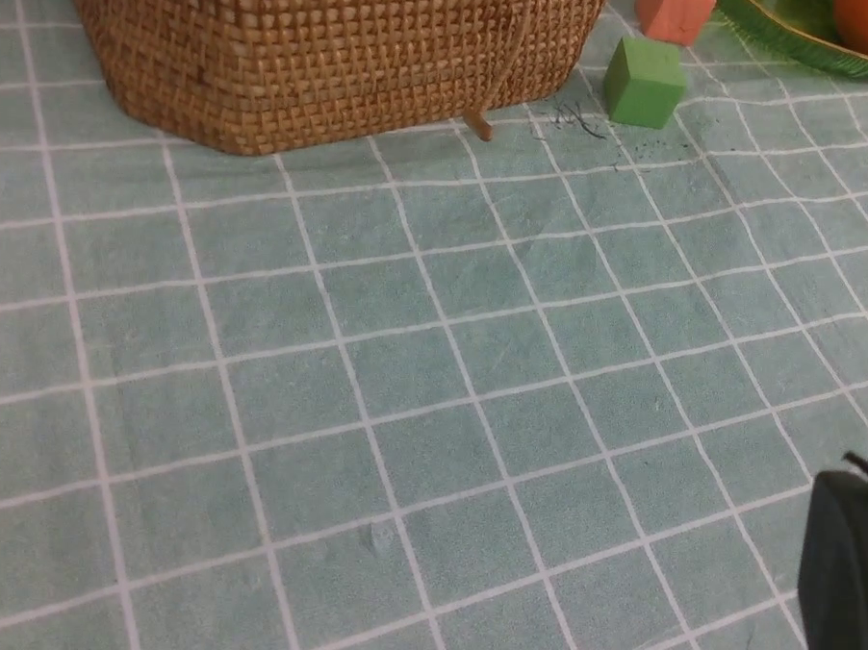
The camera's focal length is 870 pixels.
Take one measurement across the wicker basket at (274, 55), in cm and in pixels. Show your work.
True size ≈ 24.0 cm
Opposite edges: (97, 56), (577, 56)
Size in the image = 577 − 97 = 480 px
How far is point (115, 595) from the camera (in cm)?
29.4
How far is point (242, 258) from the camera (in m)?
0.388
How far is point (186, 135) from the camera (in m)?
0.406
